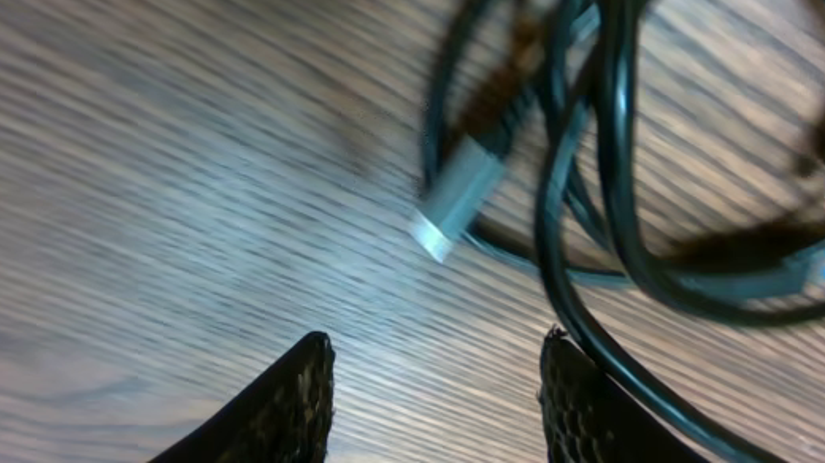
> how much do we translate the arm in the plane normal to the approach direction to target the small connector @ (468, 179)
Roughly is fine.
Shift it 0 inches to the right and 1 inch up.
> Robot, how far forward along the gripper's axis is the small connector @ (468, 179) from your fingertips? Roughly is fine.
About 1 inch along the axis.
